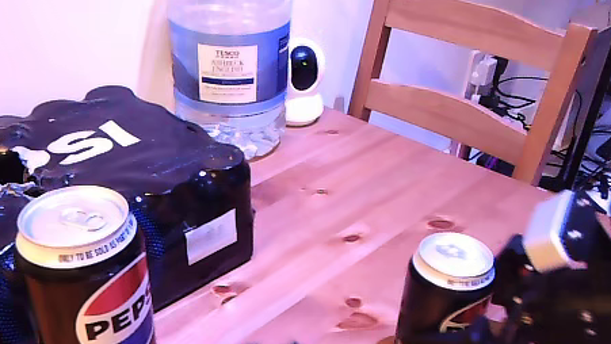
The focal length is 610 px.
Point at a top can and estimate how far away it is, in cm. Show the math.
Location: (73, 228)
Edges: (16, 238), (131, 215)
Apparent size = sqrt((131 - 16)**2 + (238 - 215)**2) = 117 px
True size ~ 5.6 cm
Depth = focal length * true size / apparent size = 610 * 5.6 / 117 = 29.2 cm
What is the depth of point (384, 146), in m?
0.86
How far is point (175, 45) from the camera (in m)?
0.76
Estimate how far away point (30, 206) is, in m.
0.32
